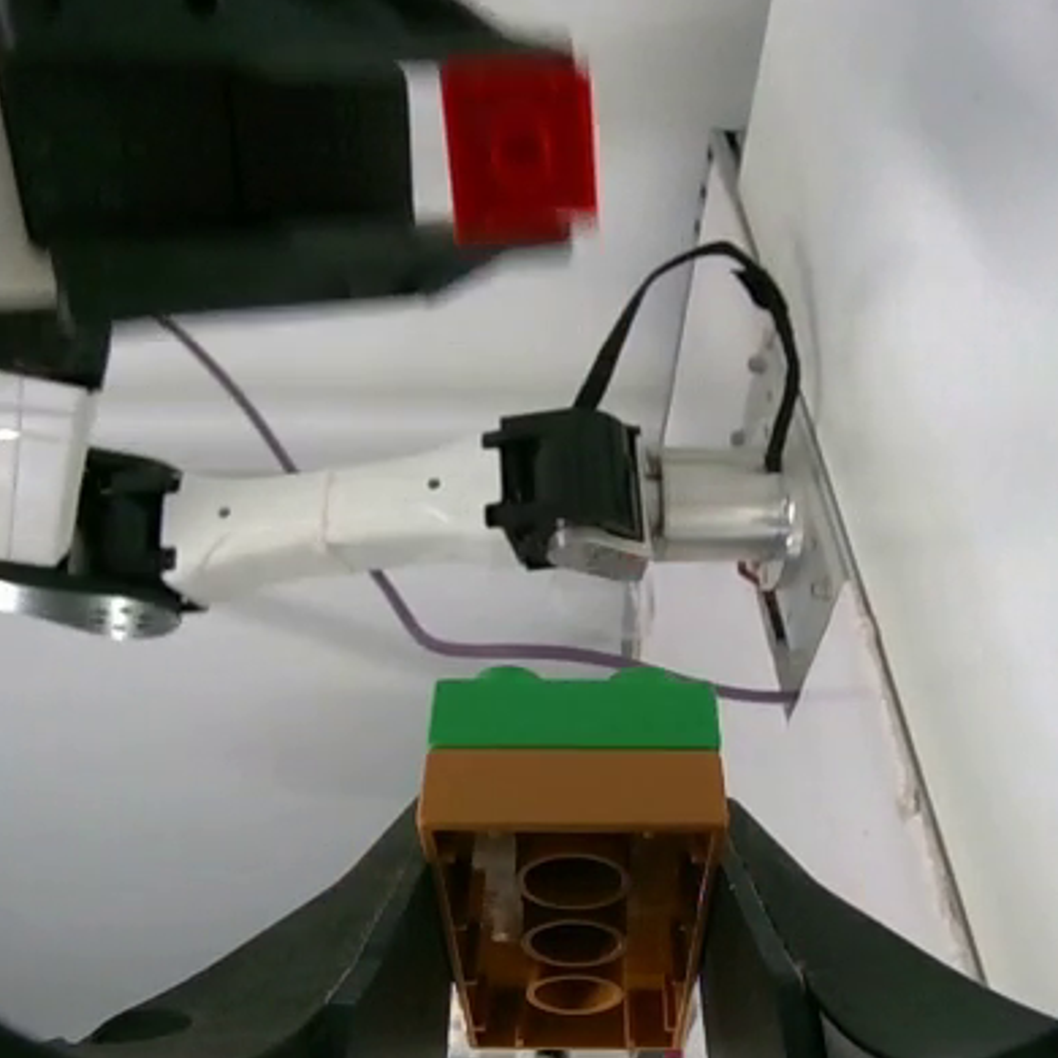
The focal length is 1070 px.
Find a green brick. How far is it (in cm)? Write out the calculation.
Location: (503, 712)
Edges: (435, 709), (717, 709)
Apparent size = 717 - 435 = 282 px
Actual size ~ 3.1 cm
Depth = focal length * actual size / apparent size = 1070 * 3.1 / 282 = 11.8 cm
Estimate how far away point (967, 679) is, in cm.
41.2
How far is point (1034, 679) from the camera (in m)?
0.363
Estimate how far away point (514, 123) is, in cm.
22.1
